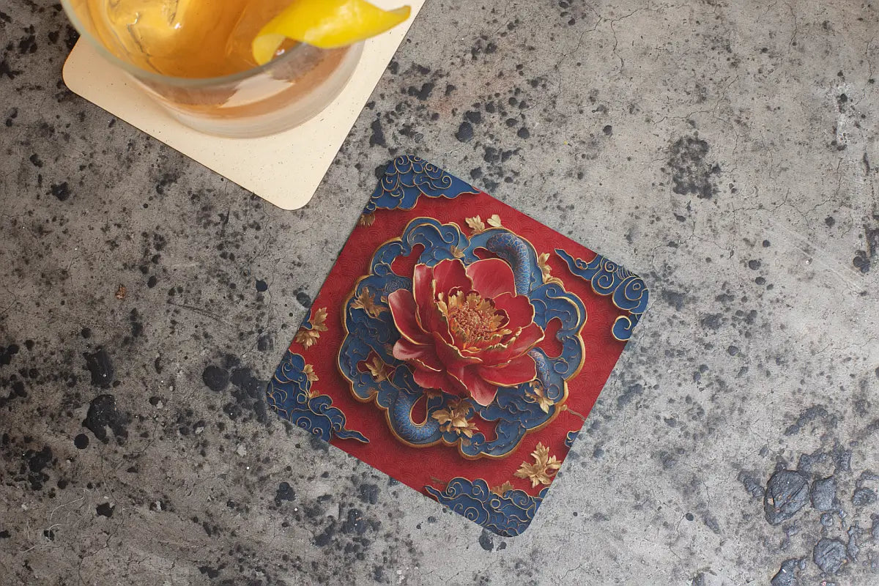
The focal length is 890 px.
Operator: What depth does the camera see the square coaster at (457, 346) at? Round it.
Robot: 30 centimetres.
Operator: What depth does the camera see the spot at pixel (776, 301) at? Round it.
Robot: 33 centimetres.
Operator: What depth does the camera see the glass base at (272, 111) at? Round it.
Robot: 25 centimetres.
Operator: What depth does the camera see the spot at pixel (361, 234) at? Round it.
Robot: 33 centimetres.
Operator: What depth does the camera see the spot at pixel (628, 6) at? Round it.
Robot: 33 centimetres.
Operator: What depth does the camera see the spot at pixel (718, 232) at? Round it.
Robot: 33 centimetres.
